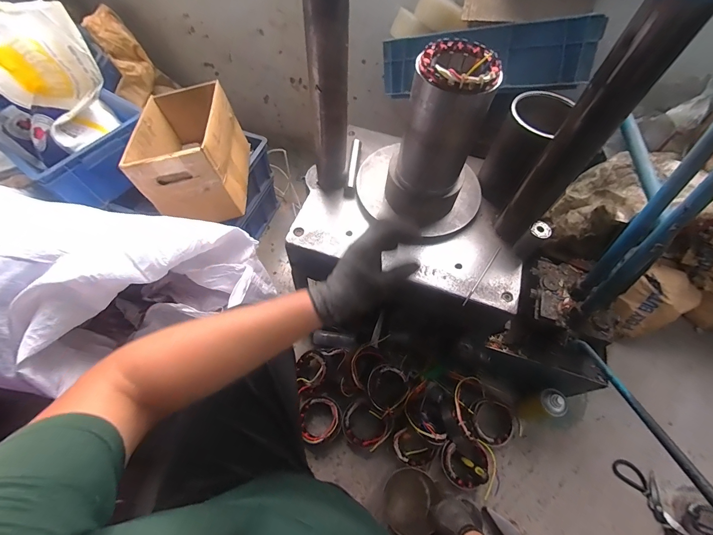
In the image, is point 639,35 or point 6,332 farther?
point 6,332

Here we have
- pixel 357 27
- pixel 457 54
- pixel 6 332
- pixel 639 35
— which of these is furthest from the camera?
pixel 357 27

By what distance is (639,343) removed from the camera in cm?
102.5

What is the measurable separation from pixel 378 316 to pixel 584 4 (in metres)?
0.805

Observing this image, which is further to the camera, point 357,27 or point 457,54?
point 357,27

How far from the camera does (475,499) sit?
81.0 cm

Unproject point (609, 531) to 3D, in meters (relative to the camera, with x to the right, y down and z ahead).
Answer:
(0.609, 0.636, 0.792)

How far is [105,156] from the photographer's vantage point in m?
0.800

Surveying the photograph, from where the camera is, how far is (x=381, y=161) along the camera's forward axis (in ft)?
2.431

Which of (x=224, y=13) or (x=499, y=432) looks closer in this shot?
(x=499, y=432)

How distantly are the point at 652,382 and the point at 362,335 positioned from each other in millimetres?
886

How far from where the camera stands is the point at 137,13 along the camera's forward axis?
115.9cm

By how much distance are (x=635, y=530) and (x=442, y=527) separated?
22.88 inches

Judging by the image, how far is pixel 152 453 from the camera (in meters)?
0.488

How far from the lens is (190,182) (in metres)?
0.731

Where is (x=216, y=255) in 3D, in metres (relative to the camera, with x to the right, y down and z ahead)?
(-0.318, -0.026, 0.747)

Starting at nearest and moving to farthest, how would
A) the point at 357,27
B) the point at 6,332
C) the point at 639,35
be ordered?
the point at 639,35, the point at 6,332, the point at 357,27

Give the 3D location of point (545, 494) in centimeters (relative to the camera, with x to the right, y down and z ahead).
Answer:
(47.6, 57.1, 82.8)

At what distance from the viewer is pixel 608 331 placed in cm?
67.6

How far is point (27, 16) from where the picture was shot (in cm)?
66.9

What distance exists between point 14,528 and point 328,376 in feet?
2.394

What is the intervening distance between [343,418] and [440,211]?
58.6cm

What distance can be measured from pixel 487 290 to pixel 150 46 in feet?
4.817
